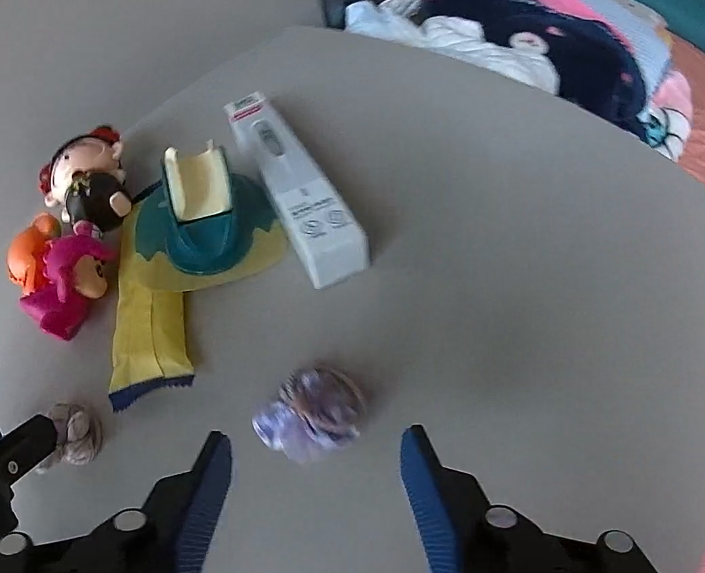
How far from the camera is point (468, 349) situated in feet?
0.579

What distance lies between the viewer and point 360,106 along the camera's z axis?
0.284 meters

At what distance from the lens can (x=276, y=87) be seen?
1.028 feet

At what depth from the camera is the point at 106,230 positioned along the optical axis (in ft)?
0.739

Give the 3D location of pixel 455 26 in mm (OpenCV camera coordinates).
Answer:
(127, -309, 417)

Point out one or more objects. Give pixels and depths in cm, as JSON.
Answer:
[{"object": "purple wad", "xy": [315, 411], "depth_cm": 15.4}]

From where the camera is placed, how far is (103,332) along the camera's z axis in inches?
7.86

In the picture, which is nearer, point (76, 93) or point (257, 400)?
point (257, 400)

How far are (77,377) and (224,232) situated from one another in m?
0.112

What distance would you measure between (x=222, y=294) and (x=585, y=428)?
0.183 m

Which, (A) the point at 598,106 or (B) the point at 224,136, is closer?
(B) the point at 224,136

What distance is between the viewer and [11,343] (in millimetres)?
200

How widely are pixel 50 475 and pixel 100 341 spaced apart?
7.9cm

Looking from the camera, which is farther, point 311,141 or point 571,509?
point 311,141

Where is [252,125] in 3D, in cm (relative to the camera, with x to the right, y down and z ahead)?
(-5.9, -10.0, 23.9)

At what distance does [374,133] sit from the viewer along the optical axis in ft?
0.863

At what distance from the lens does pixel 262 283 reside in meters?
0.206

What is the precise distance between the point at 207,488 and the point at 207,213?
0.146m
